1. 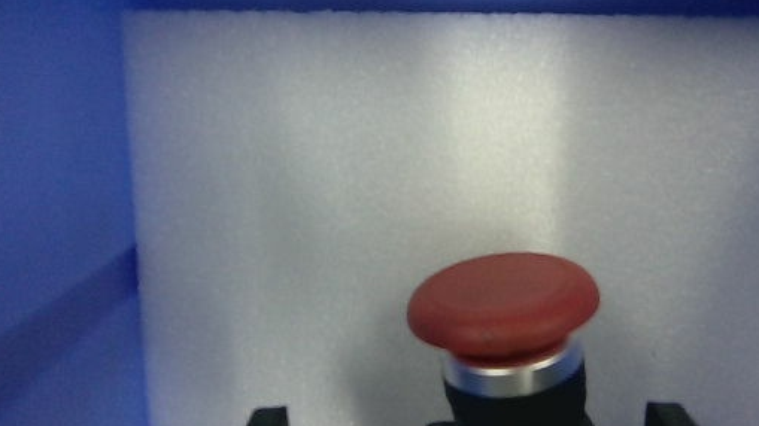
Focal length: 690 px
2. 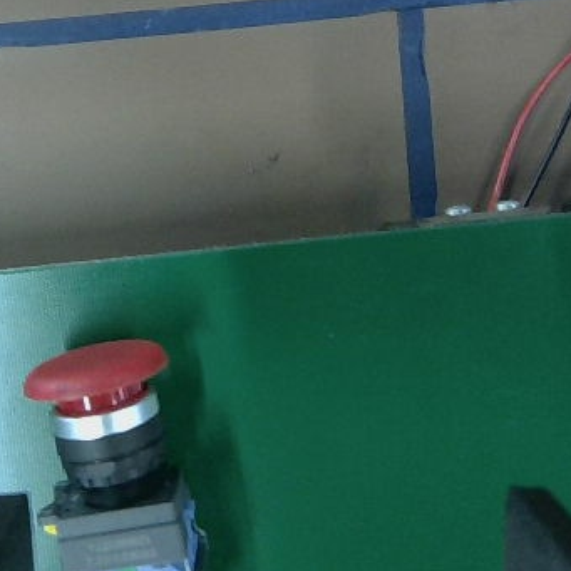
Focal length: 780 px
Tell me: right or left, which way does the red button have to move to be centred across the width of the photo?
right
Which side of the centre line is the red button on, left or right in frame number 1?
right
